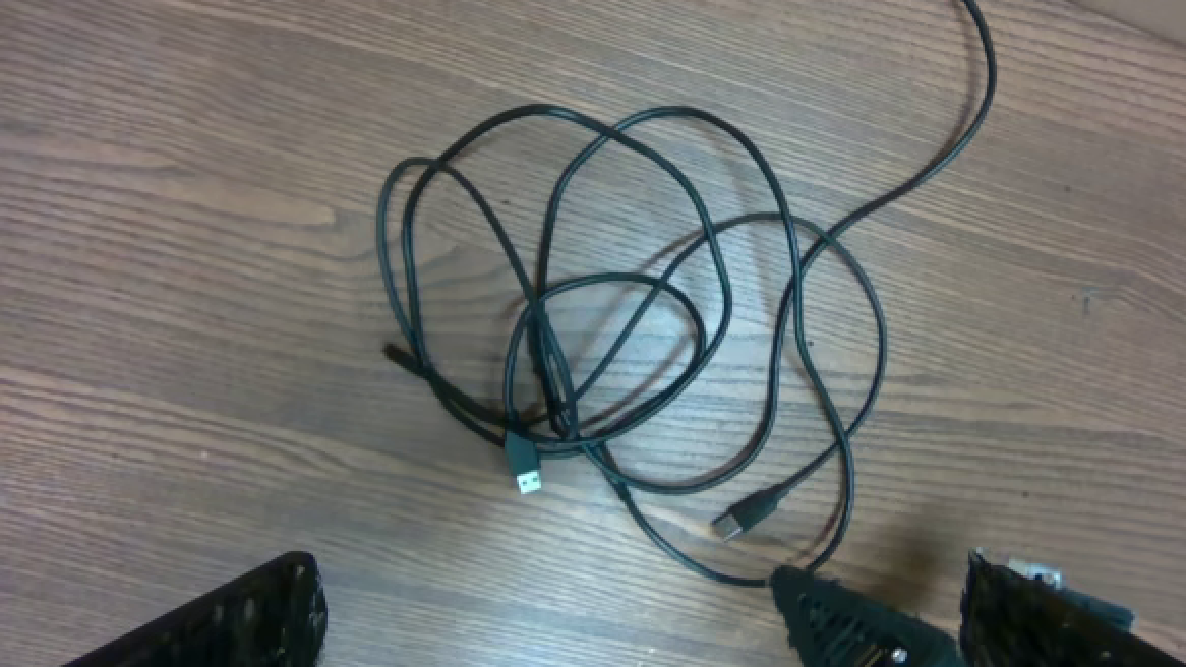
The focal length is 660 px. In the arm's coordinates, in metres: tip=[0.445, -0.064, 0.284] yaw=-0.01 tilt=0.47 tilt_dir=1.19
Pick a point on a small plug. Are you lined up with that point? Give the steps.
Small plug: at (521, 452)
Where the gripper would land: (560, 407)
Offset right in the image ≈ -0.021 m
Offset up in the image ≈ -0.022 m
Image right, in the arm's axes = (cos(yaw), sin(yaw)) = (cos(-0.01), sin(-0.01)) = (1.000, -0.010)
Image up, in the arm's axes = (-sin(yaw), cos(yaw)) = (0.010, 1.000)
Move = offset right × image right + offset up × image up = -0.021 × (1.000, -0.010) + (-0.022) × (0.010, 1.000) = (-0.021, -0.022) m
New position = tip + move = (0.445, -0.064) + (-0.021, -0.022) = (0.424, -0.086) m
Distance to move = √((-0.021)² + (-0.022)²) = 0.030 m
Lined up (within 0.02 m)? 0.030 ≥ 0.02, so no
